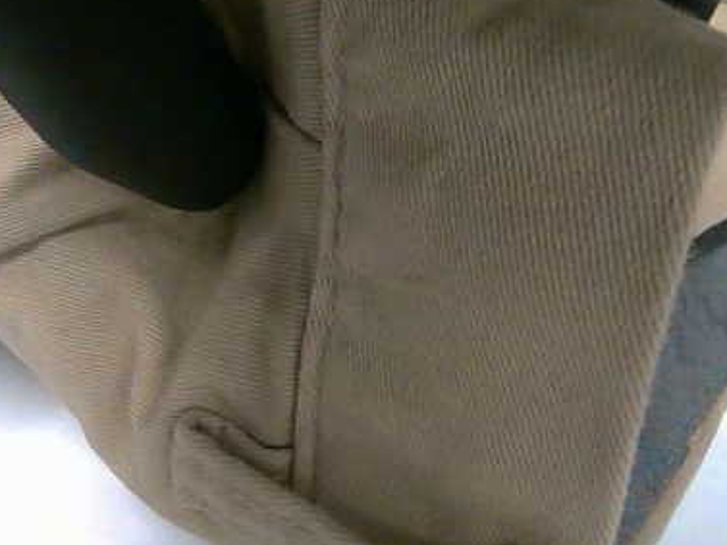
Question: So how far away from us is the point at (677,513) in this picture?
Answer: 0.166 m.

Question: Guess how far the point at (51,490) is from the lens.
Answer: 0.137 m.

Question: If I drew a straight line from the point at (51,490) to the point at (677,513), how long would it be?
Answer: 0.127 m.

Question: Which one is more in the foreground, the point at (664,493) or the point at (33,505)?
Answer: The point at (33,505).

